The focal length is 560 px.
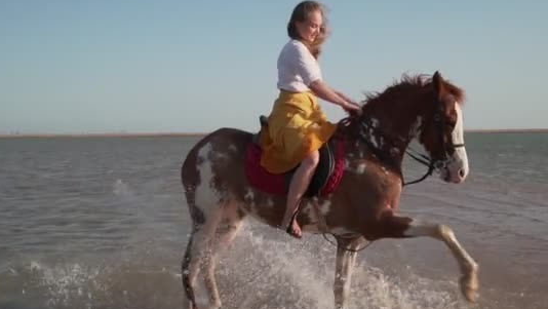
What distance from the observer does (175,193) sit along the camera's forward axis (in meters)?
18.2

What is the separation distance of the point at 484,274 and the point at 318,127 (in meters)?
4.26

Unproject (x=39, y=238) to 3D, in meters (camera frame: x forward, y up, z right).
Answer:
(11.00, -1.65, -4.60)

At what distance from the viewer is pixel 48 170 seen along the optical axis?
29.5 metres

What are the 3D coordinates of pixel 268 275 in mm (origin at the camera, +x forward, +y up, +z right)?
(8310, -1812, -84)

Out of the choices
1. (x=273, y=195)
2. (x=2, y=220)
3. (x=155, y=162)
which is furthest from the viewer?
(x=155, y=162)

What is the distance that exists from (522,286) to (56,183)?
1891 cm

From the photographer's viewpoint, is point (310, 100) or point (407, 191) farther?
point (407, 191)

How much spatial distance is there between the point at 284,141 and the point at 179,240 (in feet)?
20.3

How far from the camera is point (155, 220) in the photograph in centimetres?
1325

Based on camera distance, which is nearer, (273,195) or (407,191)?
(273,195)

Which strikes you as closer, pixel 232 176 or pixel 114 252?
pixel 232 176

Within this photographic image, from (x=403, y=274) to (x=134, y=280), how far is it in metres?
4.02

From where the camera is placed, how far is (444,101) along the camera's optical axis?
197 inches

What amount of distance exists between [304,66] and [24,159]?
1687 inches

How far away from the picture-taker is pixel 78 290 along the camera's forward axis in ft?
25.5

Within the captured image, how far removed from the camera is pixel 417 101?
5277 millimetres

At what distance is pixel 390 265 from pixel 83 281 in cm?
471

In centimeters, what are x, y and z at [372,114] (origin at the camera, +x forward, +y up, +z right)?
(557, 40, 99)

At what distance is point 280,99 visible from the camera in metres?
5.59

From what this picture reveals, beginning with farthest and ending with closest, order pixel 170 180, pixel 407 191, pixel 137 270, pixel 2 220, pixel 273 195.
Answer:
pixel 170 180 > pixel 407 191 > pixel 2 220 > pixel 137 270 > pixel 273 195

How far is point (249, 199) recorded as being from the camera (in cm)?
598

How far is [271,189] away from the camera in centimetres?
570
